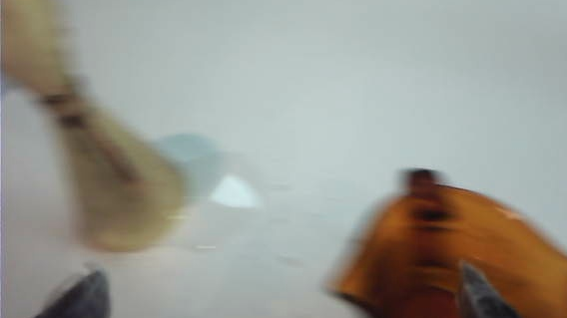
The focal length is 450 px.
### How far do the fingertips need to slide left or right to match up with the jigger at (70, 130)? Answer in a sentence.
The sideways correction needed to align the end effector with the jigger at (70, 130) is 8.5 cm to the left.

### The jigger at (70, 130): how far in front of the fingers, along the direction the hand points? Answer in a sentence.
The jigger at (70, 130) lies ahead of the gripper tips, along the gripper axis, by 7.2 cm.

